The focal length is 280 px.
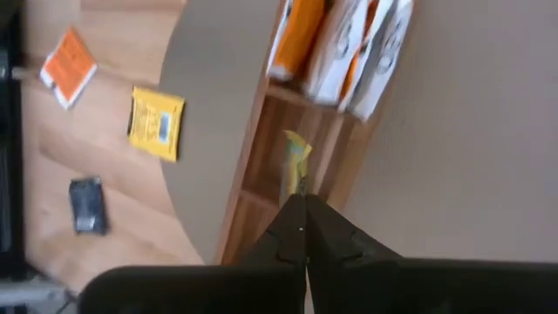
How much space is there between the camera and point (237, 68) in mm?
251

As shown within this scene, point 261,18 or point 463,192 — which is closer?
point 463,192

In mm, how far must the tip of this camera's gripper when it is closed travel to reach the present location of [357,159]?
77

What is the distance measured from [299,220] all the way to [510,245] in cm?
18.6

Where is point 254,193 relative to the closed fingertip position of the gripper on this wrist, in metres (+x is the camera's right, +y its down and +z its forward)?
(-0.027, 0.007, 0.101)

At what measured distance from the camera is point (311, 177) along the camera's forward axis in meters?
0.23

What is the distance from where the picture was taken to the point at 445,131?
0.19 metres

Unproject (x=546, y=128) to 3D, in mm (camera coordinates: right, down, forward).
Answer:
(163, -18, 170)

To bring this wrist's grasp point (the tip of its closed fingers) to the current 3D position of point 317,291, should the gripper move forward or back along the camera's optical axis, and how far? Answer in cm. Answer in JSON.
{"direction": "back", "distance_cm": 2.8}

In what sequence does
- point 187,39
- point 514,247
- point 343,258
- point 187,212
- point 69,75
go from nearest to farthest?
point 343,258 < point 514,247 < point 187,39 < point 187,212 < point 69,75

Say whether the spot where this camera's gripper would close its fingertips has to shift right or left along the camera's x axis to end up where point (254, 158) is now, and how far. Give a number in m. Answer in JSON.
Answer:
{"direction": "left", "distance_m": 0.027}

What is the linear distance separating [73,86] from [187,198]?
21.1cm

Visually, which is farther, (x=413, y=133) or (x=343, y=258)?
(x=413, y=133)

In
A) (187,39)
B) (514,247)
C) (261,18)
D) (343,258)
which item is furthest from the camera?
(187,39)

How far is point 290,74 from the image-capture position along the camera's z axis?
168mm

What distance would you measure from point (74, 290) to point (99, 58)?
0.35 metres

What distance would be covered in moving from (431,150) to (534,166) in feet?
0.19

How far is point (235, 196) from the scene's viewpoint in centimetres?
21.4

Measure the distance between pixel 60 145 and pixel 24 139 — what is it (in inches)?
3.49

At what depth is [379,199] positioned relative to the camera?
217 mm

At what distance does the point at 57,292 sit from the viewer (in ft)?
1.42

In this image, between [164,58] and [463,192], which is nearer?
[463,192]

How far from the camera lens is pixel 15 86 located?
0.39m

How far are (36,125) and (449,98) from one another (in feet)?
1.66

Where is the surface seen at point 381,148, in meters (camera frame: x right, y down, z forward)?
(0.078, -0.007, 0.211)

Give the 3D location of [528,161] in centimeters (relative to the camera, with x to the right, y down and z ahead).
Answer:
(15.8, 0.2, 17.5)

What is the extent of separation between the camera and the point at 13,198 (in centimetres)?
43.5
